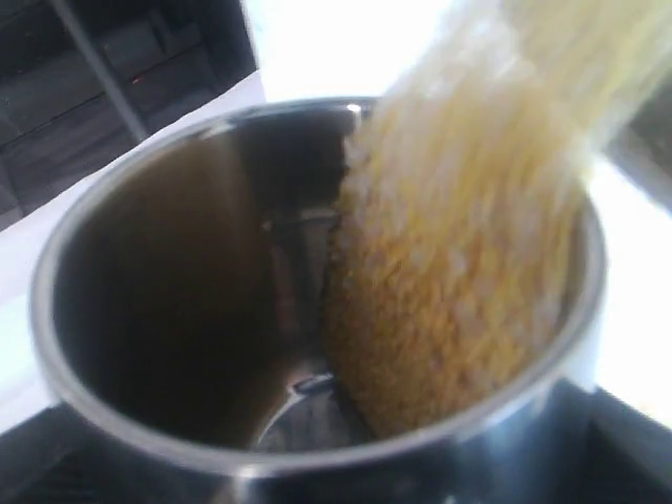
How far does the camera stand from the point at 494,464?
61mm

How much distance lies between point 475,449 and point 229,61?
1.791m

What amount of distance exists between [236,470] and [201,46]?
2059 millimetres

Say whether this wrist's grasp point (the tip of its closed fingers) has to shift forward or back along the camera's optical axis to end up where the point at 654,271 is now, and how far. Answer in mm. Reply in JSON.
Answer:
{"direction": "forward", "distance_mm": 116}

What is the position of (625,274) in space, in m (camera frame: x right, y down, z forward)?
(0.141, 0.022, 0.253)

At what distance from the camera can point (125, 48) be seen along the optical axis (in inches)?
72.86

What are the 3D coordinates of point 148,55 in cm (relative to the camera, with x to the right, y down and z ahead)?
(-67.2, -62.9, 188.6)

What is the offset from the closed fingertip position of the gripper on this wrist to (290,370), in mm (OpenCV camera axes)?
(-14, 7, 23)

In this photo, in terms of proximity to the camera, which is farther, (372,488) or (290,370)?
(290,370)

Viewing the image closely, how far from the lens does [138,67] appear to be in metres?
1.889

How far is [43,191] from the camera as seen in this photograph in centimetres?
163.3

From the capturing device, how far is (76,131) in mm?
1749

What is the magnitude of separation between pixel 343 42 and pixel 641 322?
0.889 ft

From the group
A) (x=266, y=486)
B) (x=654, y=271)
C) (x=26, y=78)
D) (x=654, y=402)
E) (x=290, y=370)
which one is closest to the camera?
(x=266, y=486)

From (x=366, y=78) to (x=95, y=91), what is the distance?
5.615 feet

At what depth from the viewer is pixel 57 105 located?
1.783m

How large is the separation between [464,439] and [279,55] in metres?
0.508

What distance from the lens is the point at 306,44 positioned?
0.447m

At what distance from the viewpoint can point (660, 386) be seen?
0.274 metres

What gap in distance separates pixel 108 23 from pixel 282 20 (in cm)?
158.9

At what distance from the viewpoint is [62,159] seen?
1.695 meters

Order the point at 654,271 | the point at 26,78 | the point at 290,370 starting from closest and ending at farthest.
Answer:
the point at 290,370 < the point at 654,271 < the point at 26,78

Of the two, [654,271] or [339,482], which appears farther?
[654,271]

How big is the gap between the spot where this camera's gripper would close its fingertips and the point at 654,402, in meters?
0.249

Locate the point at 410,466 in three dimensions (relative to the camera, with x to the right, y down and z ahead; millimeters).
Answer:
(8, 26, 57)

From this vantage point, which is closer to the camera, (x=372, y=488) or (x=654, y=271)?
(x=372, y=488)

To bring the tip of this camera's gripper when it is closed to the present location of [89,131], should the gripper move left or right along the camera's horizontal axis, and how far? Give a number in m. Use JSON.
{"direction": "left", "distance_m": 0.820}
